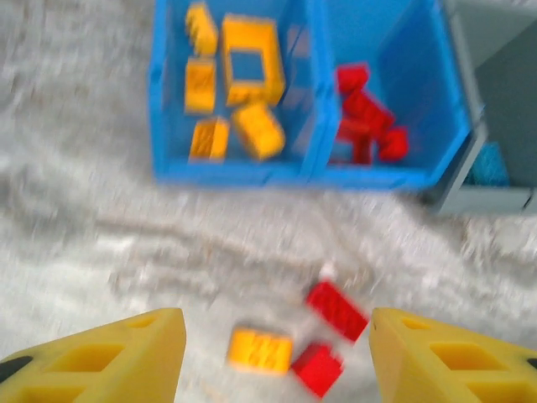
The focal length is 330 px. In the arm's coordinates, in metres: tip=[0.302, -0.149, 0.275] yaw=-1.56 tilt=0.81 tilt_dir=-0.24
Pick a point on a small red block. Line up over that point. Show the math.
Small red block: pixel (325, 298)
Where the gripper would land: (212, 317)
Gap right in the picture ≈ 0.111 m
Gap up in the picture ≈ 0.020 m
Picture right, in the arm's axes = (cos(yaw), sin(yaw)) = (cos(-1.56), sin(-1.56)) = (0.011, -1.000)
Picture up, in the arm's axes = (-sin(yaw), cos(yaw)) = (1.000, 0.011)
Move = gap right × picture right + gap up × picture up = 0.111 × (0.011, -1.000) + 0.020 × (1.000, 0.011) = (0.021, -0.111) m
Goal = tip + move = (0.302, -0.149) + (0.021, -0.111) = (0.323, -0.260) m
Distance to move = √(0.021² + (-0.111)²) = 0.113 m
Already lined up (within 0.02 m)? 0.113 ≥ 0.02, so no
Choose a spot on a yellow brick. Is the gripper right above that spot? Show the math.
Yellow brick: pixel (200, 77)
Where the gripper would land: (212, 317)
Gap right in the picture ≈ -0.032 m
Gap up in the picture ≈ 0.254 m
Picture right, in the arm's axes = (cos(yaw), sin(yaw)) = (cos(-1.56), sin(-1.56)) = (0.011, -1.000)
Picture up, in the arm's axes = (-sin(yaw), cos(yaw)) = (1.000, 0.011)
Move = gap right × picture right + gap up × picture up = -0.032 × (0.011, -1.000) + 0.254 × (1.000, 0.011) = (0.254, 0.035) m
Goal = tip + move = (0.302, -0.149) + (0.254, 0.035) = (0.556, -0.114) m
Distance to move = √(0.254² + 0.035²) = 0.256 m
Lined up (within 0.02 m)? 0.256 ≥ 0.02, so no
